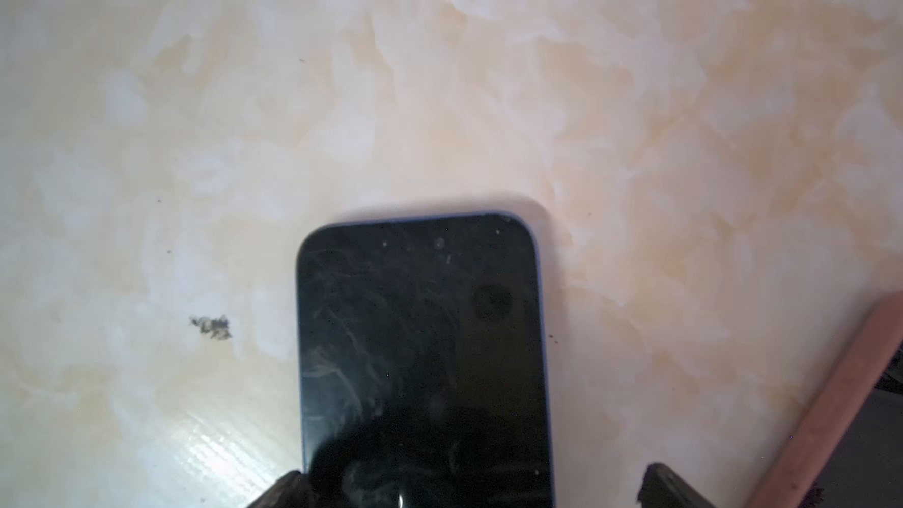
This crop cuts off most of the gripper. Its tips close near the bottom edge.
According to the wrist camera, the phone near (x=425, y=419) sits relative to the claw's center line at 13 millimetres up.
The left-right offset of the phone near (x=425, y=419) with respect to the end effector is 12 millimetres to the left.
The picture puts the phone near (x=425, y=419) at a depth of 97 millimetres.
